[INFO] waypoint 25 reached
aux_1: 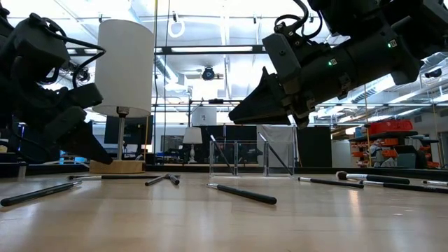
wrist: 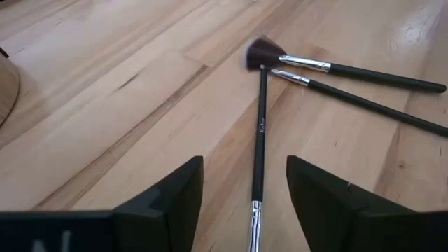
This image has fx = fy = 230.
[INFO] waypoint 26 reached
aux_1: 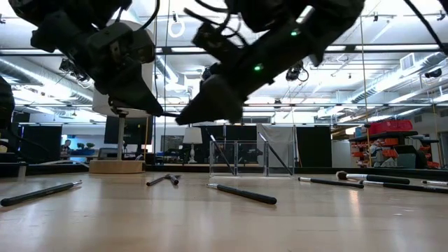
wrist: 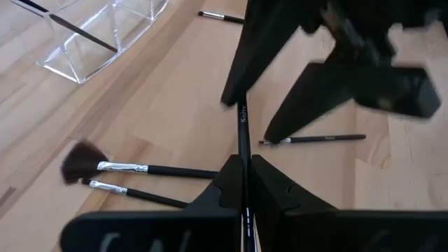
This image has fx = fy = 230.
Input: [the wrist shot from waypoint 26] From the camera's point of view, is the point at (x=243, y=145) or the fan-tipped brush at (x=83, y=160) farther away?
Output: The fan-tipped brush at (x=83, y=160) sits farther back.
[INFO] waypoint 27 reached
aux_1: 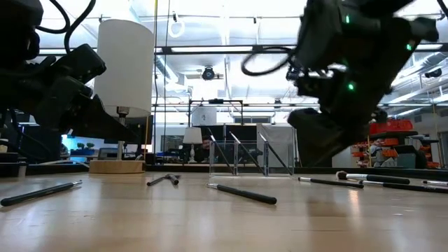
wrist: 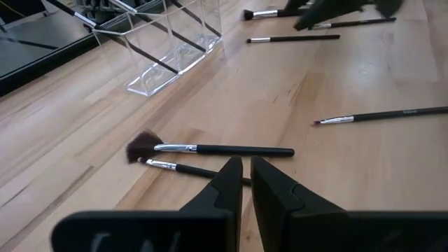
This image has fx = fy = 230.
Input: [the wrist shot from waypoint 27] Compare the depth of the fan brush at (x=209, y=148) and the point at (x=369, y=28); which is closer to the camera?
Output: The nearer one is the fan brush at (x=209, y=148).
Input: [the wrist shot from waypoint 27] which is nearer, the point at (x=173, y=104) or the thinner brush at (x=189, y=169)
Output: The thinner brush at (x=189, y=169) is closest.
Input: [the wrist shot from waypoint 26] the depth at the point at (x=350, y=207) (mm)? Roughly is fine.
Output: The camera is 230 millimeters from the point at (x=350, y=207).
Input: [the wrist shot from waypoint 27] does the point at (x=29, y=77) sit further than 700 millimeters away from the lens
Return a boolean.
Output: False
